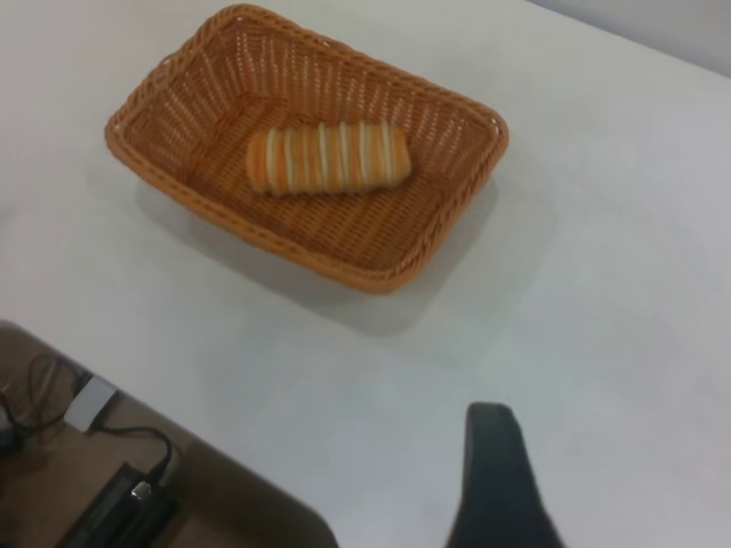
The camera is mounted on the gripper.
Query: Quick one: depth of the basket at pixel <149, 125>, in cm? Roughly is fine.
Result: 60 cm
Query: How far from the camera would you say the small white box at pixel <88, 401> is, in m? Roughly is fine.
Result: 1.46 m
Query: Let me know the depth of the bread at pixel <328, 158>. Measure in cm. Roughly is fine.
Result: 60 cm
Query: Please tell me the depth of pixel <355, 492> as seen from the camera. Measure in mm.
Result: 525 mm
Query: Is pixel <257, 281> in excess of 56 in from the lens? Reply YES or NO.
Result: NO
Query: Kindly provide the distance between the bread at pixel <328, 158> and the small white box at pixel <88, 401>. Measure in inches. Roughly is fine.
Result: 42 in
